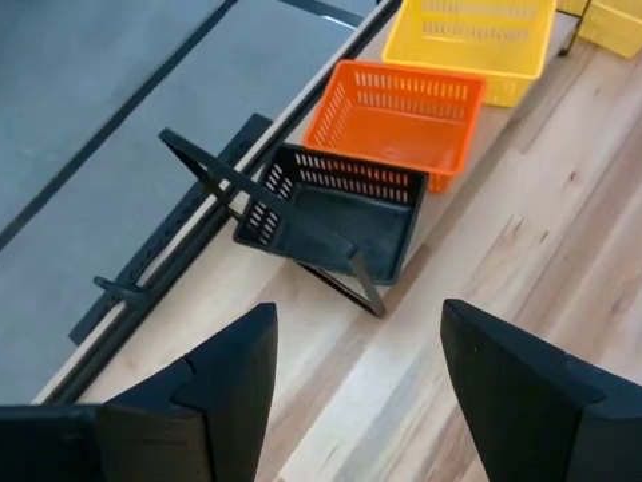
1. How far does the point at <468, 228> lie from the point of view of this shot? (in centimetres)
46
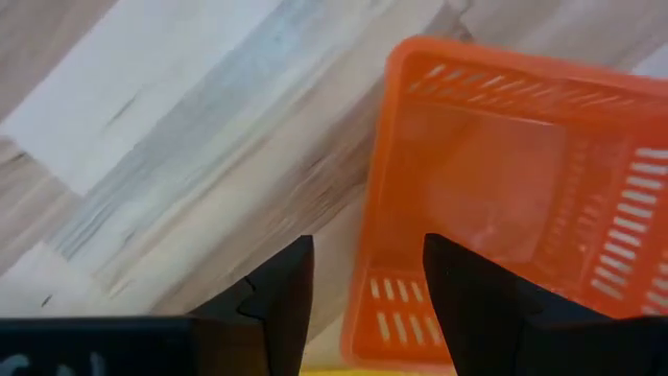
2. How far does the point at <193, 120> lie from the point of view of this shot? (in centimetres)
15
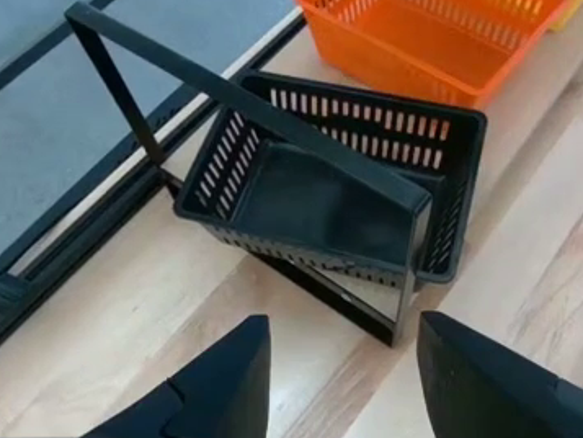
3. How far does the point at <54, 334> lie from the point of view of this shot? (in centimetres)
37
